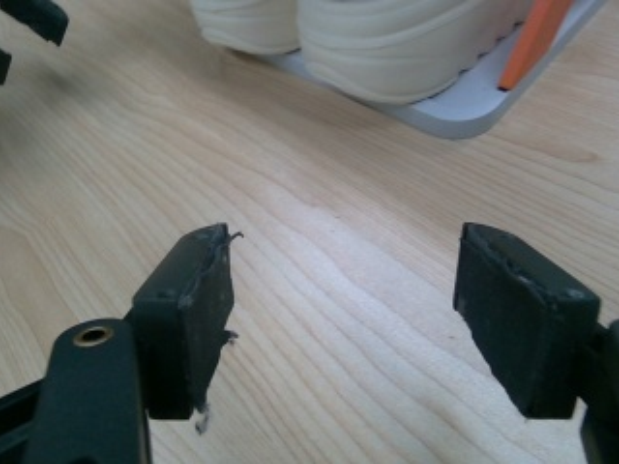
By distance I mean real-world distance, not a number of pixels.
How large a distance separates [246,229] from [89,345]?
0.145m

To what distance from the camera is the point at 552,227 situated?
17.3 centimetres

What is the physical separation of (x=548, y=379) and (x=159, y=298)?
6.7 cm

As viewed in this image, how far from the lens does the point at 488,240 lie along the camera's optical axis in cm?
8.9

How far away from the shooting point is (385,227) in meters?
0.191

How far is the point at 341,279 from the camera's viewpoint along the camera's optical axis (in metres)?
0.183

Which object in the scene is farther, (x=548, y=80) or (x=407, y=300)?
(x=548, y=80)

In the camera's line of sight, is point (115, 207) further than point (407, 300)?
Yes

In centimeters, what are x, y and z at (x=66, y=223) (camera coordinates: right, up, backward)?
(-13.9, 0.5, -24.1)

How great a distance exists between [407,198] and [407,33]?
7.2cm

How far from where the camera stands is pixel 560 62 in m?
0.222

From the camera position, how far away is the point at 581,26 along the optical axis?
0.229 meters

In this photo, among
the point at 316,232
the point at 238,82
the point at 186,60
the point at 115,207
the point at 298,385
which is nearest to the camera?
the point at 298,385

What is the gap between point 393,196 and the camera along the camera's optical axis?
0.655 ft

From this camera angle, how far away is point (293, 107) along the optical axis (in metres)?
0.250

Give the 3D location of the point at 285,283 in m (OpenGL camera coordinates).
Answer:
(-0.011, -0.023, -0.188)
